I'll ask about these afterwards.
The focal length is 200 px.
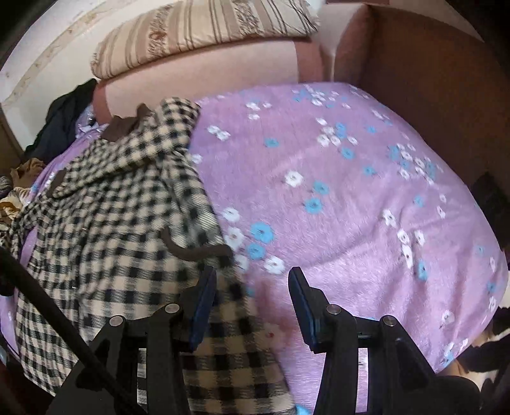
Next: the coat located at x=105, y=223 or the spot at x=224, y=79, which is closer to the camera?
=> The coat located at x=105, y=223
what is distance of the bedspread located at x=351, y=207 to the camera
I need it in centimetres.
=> 21.1 centimetres
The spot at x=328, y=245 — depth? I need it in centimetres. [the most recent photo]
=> 18.8 centimetres
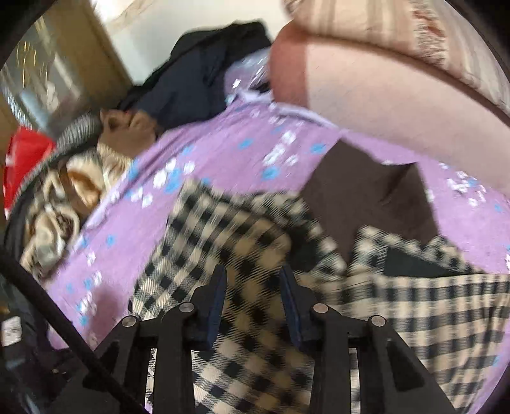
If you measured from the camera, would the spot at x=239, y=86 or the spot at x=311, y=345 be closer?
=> The spot at x=311, y=345
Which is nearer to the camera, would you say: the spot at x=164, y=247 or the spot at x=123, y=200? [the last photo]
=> The spot at x=164, y=247
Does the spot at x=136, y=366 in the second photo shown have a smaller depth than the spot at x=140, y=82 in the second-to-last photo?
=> Yes
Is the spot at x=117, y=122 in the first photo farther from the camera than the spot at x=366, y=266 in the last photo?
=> Yes
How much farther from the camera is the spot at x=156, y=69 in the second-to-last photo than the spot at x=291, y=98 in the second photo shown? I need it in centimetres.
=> 7.4 centimetres
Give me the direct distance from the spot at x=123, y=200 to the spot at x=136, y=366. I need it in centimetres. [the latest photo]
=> 32.8 centimetres
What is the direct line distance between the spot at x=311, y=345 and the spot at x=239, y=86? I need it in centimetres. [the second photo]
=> 47.4 centimetres
